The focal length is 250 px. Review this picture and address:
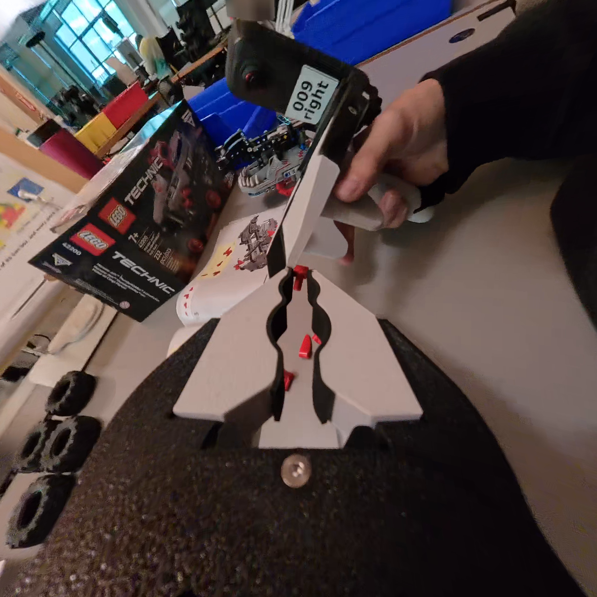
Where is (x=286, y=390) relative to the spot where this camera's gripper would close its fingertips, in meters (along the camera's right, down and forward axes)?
(-0.010, 0.093, 0.061)

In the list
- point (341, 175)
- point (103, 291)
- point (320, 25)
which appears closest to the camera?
point (341, 175)

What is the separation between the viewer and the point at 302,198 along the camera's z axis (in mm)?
142

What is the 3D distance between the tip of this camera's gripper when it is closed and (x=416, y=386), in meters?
0.096

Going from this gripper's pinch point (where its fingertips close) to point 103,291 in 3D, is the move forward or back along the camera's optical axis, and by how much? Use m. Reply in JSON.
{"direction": "forward", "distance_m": 0.172}

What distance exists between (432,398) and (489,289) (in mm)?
161

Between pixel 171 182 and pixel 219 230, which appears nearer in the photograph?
pixel 171 182

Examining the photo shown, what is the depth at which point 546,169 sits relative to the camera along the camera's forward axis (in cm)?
21.3

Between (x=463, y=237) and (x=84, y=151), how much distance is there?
2.086 feet

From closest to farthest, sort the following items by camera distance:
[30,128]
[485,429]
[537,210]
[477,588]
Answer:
[477,588] < [485,429] < [537,210] < [30,128]

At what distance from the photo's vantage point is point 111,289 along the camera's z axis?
327 mm

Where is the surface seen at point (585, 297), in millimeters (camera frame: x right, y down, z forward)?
(177, -1, 154)

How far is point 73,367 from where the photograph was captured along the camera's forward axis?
385 mm

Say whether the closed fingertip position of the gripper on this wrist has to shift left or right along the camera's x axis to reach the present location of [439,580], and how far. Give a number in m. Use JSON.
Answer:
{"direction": "right", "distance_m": 0.021}

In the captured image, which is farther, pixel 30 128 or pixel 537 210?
pixel 30 128

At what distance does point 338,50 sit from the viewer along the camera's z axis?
20.20 inches

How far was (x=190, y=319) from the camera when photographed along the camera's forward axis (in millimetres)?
304

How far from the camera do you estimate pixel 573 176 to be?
176mm

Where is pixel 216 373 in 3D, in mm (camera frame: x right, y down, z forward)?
(-25, 23, 75)

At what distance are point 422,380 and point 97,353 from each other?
467 mm

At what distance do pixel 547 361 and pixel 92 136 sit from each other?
220.2cm

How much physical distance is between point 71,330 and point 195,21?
3470mm

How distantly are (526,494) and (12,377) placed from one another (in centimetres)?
244.1

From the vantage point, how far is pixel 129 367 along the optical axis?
0.329 m

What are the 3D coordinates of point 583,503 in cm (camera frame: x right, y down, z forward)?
(13.4, 9.6, 11.8)

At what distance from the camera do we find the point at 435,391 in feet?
0.230
